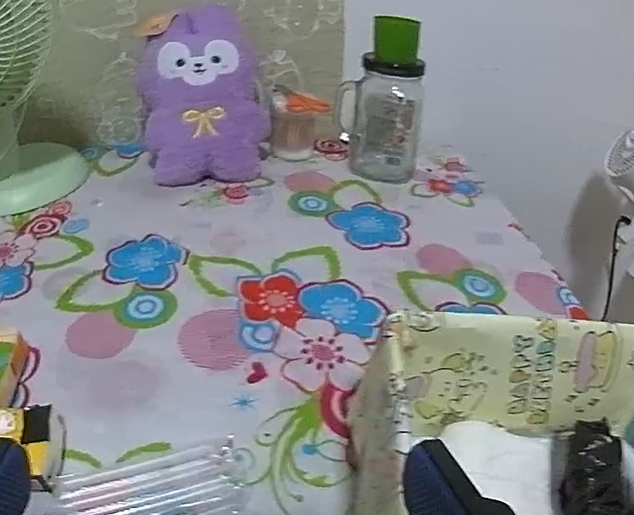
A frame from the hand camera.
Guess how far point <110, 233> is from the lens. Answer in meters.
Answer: about 0.477 m
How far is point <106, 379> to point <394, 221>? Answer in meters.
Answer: about 0.322 m
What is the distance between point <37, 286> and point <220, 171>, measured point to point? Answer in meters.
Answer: about 0.241 m
